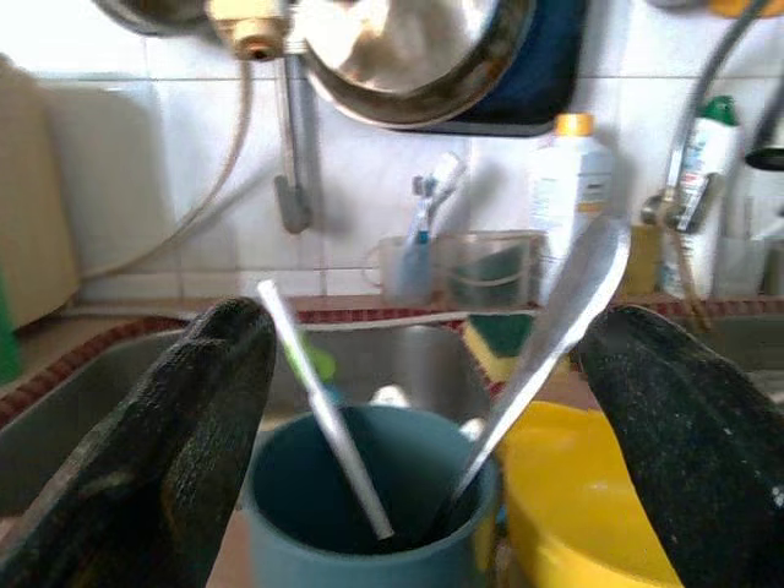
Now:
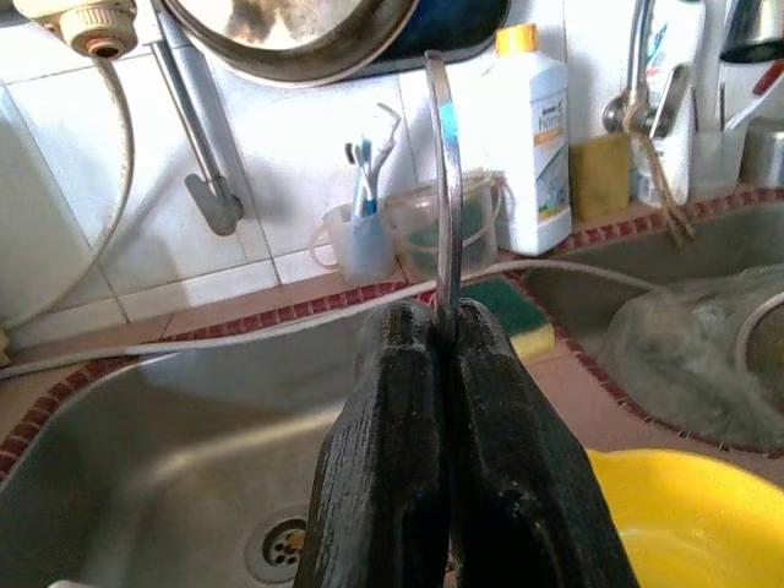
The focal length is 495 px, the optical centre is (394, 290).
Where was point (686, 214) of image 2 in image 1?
[706, 309]
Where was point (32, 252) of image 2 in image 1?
[126, 217]
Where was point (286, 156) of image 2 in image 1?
[359, 183]
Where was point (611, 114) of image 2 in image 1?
[648, 209]
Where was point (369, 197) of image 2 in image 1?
[424, 228]
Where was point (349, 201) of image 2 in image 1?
[403, 233]
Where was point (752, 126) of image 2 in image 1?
[776, 245]
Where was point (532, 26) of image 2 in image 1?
[589, 117]
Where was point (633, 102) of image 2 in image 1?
[669, 200]
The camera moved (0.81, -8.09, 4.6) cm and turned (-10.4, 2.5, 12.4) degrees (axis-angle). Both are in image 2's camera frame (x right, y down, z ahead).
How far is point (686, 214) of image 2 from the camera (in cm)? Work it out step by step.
Match in image 1: (706, 309)
Lens distortion: small
With the camera's turn undone = (706, 309) rotated by (10.4, -2.5, -12.4) degrees = (670, 155)
Disparity in y = 155 - 214 = -59 px
Pixels from centre = 155 - 290 = -135 px
Depth = (focal length · move down - pixels from centre · move ahead) / disparity = (495 · (-8.09) - (-135) · 4.6) / (-59) = (-4004.55 - (-621)) / (-59) = -3383.55 / (-59) = 57.3 cm
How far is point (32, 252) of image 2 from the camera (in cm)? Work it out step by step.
Match in image 1: (126, 217)
Lens distortion: small
With the camera's turn undone = (126, 217) rotated by (10.4, -2.5, -12.4) degrees = (68, 186)
Disparity in y = 186 - 252 = -66 px
Pixels from centre = 186 - 290 = -104 px
Depth = (focal length · move down - pixels from centre · move ahead) / disparity = (495 · (-8.09) - (-104) · 4.6) / (-66) = (-4004.55 - (-478.4)) / (-66) = -3526.15 / (-66) = 53.4 cm
